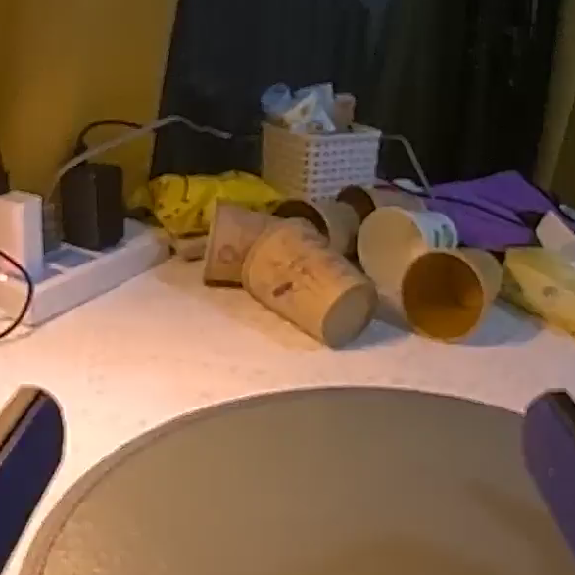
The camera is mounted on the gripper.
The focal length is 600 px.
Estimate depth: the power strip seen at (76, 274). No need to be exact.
44 cm
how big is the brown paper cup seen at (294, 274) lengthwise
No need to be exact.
10 cm
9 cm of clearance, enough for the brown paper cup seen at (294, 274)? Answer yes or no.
yes
